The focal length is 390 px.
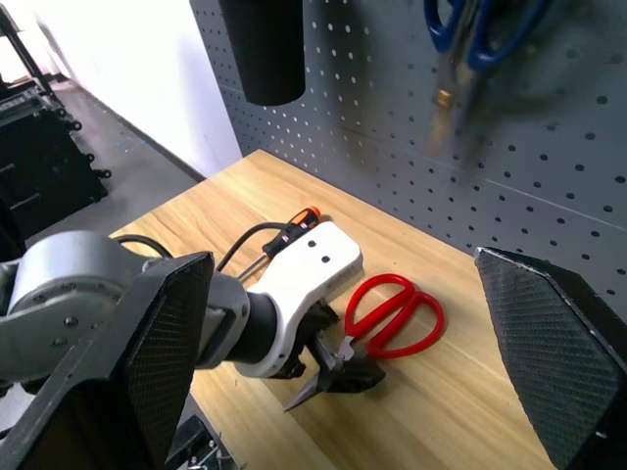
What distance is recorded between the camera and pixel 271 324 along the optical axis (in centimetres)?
26.1

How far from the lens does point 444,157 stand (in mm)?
380

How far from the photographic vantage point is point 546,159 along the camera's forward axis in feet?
0.991

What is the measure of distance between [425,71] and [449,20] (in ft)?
0.188

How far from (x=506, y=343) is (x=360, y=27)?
0.351 metres

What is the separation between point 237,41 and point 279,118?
0.817 ft

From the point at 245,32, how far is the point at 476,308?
1.076 ft

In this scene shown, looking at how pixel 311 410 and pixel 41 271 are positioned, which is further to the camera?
pixel 311 410

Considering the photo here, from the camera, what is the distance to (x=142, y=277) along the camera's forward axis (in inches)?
3.11

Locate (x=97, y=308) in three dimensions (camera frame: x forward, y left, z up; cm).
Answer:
(18.0, 9.8, -3.5)

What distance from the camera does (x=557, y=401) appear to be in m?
0.071

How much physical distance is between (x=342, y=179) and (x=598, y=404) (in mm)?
500

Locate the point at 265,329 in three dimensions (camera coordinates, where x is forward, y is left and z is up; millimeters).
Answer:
(259, 28, -64)

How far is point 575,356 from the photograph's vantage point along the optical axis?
6.7 cm

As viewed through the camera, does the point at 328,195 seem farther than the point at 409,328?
Yes

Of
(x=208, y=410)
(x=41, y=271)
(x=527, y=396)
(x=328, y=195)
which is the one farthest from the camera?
(x=328, y=195)

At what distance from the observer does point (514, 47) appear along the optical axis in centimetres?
26.1

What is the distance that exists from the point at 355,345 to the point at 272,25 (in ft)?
0.957

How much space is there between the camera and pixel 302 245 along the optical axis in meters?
0.290

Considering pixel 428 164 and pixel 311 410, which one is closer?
pixel 311 410

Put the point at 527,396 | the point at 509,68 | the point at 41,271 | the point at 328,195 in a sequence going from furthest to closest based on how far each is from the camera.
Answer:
the point at 328,195 → the point at 509,68 → the point at 41,271 → the point at 527,396

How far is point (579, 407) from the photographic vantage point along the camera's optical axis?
6.6cm

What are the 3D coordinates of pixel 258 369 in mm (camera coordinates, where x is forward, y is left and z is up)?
(276, 35, -96)
